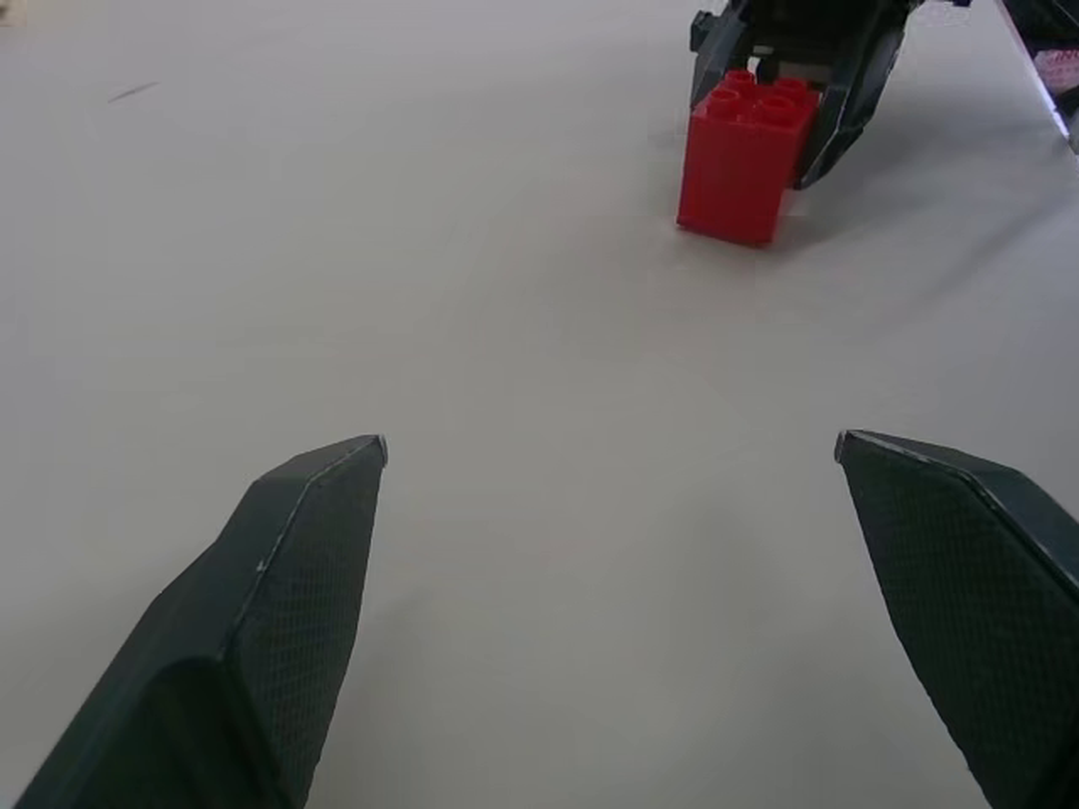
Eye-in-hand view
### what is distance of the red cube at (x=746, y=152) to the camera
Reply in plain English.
The camera sees the red cube at (x=746, y=152) at a depth of 197 millimeters.

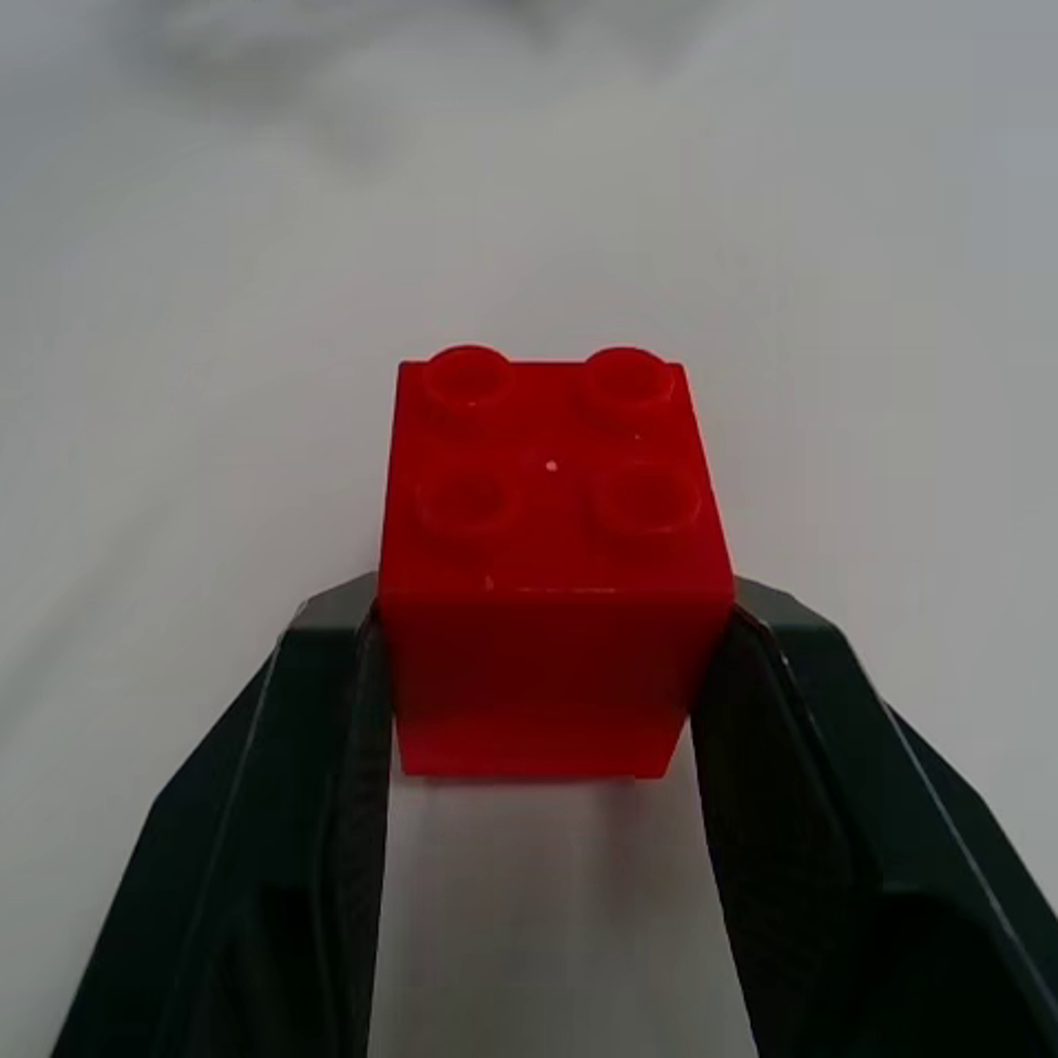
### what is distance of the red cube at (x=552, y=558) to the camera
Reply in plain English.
The camera sees the red cube at (x=552, y=558) at a depth of 77 millimeters.

